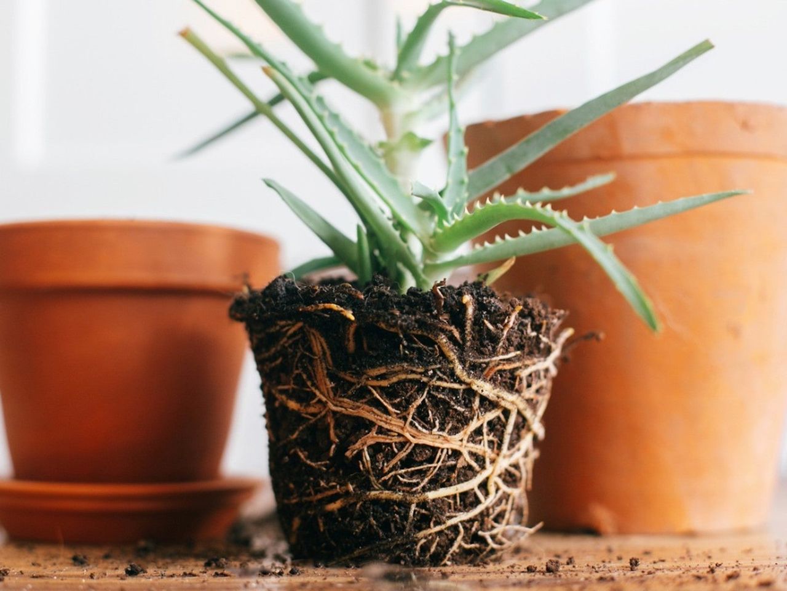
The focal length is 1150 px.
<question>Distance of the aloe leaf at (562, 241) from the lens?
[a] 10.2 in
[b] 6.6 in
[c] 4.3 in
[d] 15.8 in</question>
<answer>d</answer>
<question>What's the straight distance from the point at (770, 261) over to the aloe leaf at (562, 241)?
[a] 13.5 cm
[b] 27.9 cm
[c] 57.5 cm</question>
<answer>a</answer>
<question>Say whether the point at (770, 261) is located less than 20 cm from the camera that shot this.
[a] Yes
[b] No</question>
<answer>b</answer>
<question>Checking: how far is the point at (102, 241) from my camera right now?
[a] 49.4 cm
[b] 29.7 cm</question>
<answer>a</answer>
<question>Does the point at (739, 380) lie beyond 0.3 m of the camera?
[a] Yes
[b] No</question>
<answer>a</answer>
